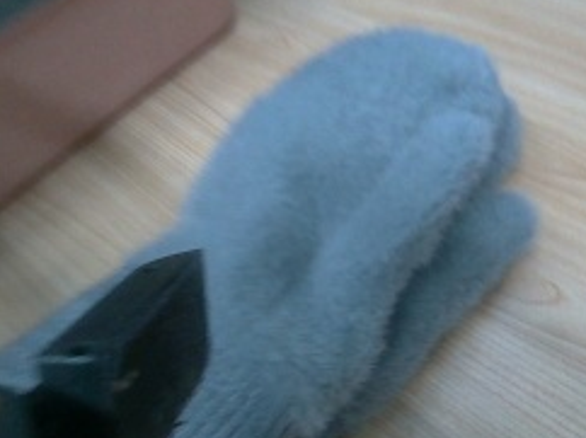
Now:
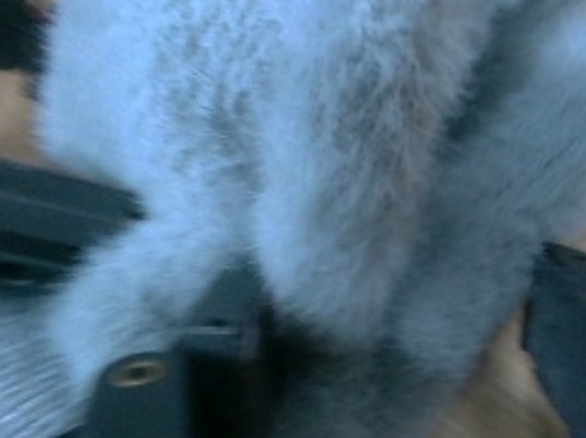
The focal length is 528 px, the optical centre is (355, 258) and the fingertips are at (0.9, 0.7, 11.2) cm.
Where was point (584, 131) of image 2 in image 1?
[487, 245]
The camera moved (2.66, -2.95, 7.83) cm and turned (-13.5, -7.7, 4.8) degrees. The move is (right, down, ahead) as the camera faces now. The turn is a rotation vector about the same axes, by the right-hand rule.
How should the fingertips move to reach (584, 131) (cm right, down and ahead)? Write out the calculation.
Match in image 1: (487, 245)
Lens distortion: small
Without the rotation = (487, 245) rotated by (13.5, 7.7, -4.8) degrees = (565, 98)
Disparity in y = 98 − 131 = -33 px
Pixels from centre = 98 − 258 = -160 px
Depth = (focal length × move down − pixels from centre × move ahead) / disparity = (528 × (-2.95) − (-160) × 7.83) / (-33) = (-1557.6 − (-1252.8)) / (-33) = -304.8 / (-33) = 9.2 cm
Right of the camera = (x − centre x) × depth / focal length = (584 − 355) × 9.2 / 528 = 4.0 cm
Down from the camera = (y − centre y) × depth / focal length = (131 − 258) × 9.2 / 528 = -2.2 cm
Offset = (right, down, depth) − fingertips = (4.0, -2.2, 9.2) − (0.9, 0.7, 11.2) = (3.1, -2.9, -2.0) cm
Between the fingers? no
